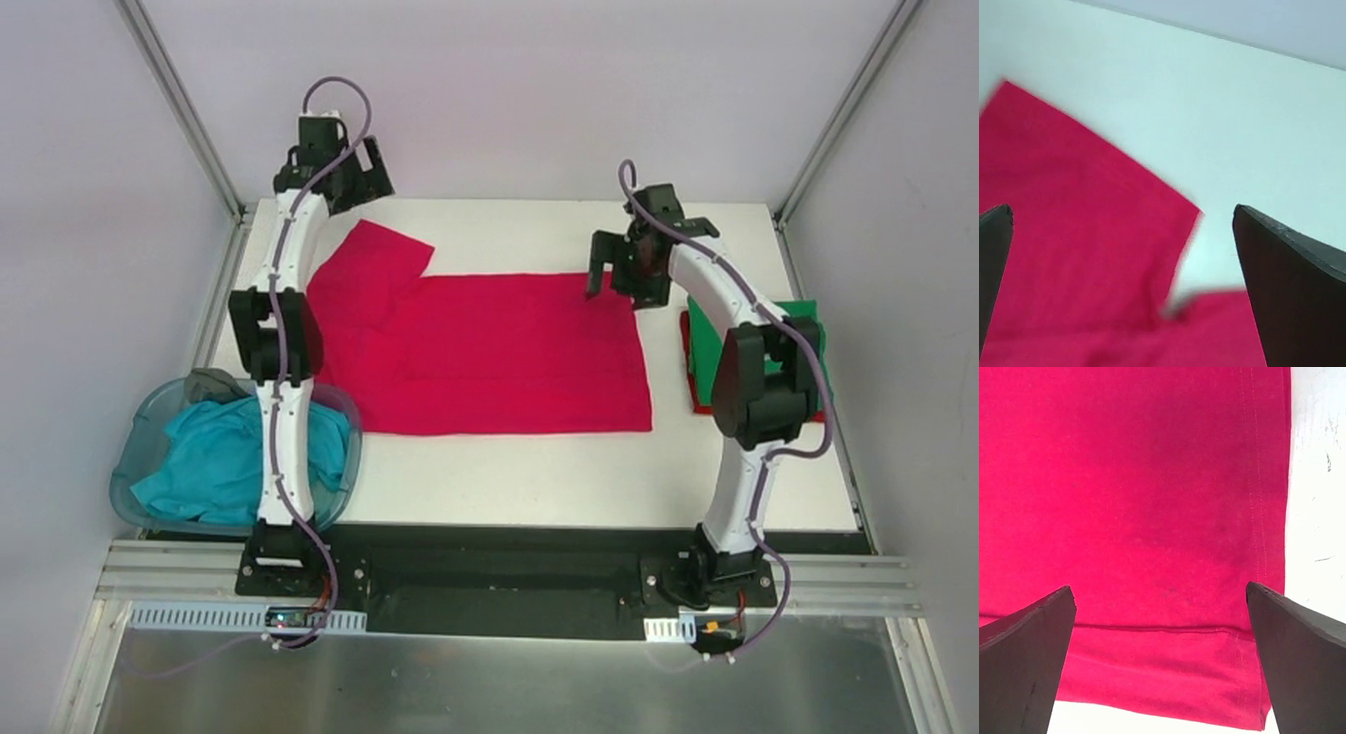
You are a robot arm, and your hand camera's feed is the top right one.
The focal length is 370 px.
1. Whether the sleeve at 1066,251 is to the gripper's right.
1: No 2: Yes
1: No
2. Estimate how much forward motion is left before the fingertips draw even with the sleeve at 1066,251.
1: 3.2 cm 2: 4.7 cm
2: 4.7 cm
